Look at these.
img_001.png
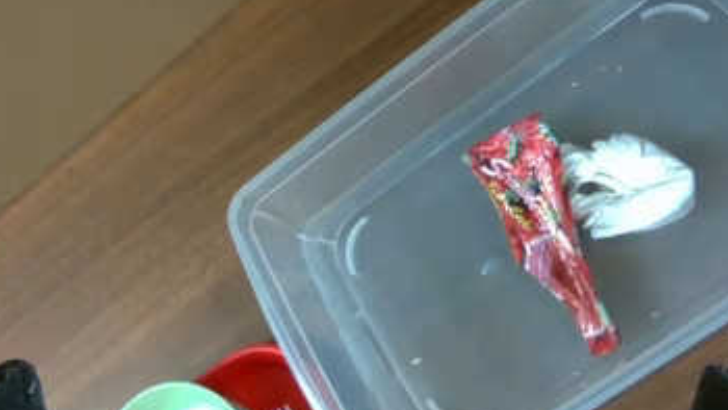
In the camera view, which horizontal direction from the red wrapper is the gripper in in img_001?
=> Left.
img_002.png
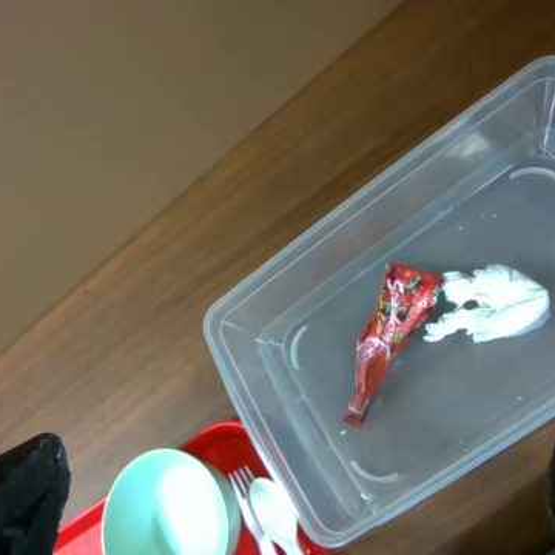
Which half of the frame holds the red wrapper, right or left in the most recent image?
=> Right.
